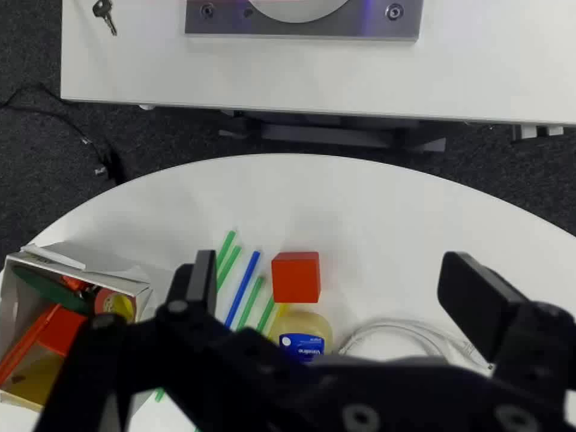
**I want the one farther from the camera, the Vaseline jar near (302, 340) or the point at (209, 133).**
the point at (209, 133)

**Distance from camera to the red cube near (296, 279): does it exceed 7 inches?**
yes

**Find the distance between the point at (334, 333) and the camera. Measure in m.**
0.510 meters

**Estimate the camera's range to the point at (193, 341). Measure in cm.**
9.9 centimeters

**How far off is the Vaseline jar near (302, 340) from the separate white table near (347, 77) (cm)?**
30.4 centimeters

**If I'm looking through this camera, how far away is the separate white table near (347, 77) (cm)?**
47.9 centimeters

